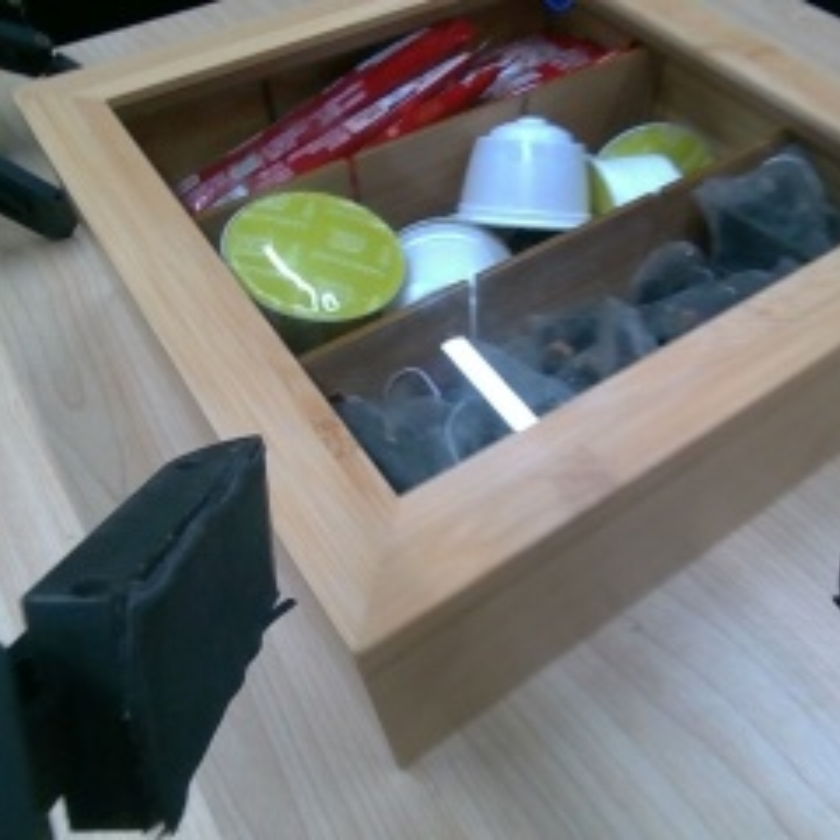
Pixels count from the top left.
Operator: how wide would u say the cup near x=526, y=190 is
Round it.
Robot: 4 cm
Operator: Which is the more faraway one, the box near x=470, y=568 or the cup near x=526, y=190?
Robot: The cup
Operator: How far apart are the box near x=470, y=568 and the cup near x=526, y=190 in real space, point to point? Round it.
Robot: 15 cm
